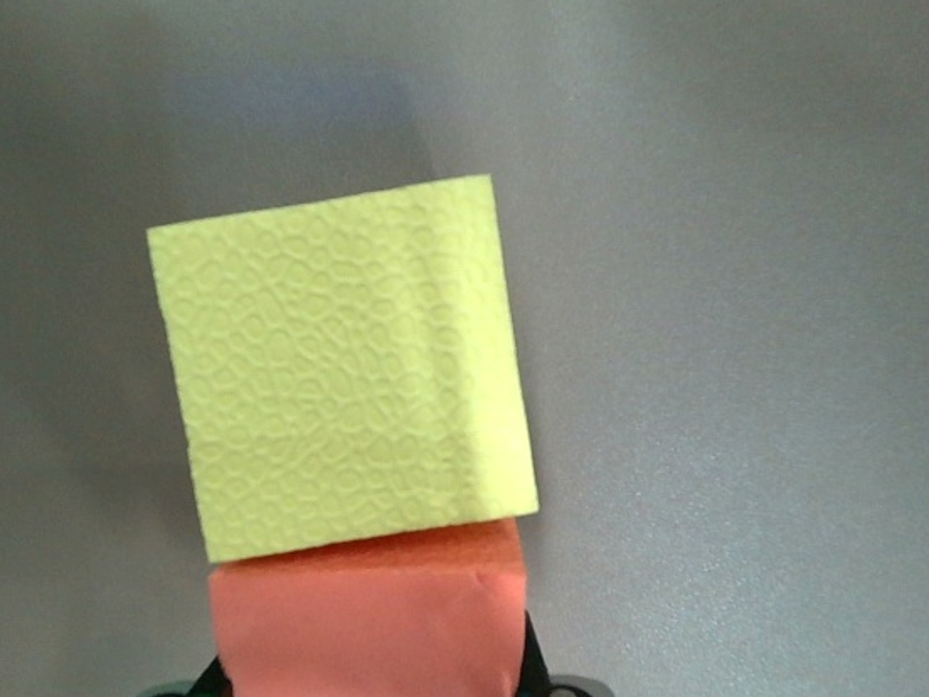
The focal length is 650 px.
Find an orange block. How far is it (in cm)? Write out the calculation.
Pixel: (371, 654)
Edge pixels: (234, 688), (520, 658)
Size in pixels = √((520 - 234)² + (688 - 658)²) = 288 px
Real size ≈ 5.3 cm
Distance = focal length × real size / size in pixels = 650 × 5.3 / 288 = 12.0 cm
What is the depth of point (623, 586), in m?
0.18
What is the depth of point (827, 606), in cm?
17.2
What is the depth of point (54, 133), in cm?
18.1
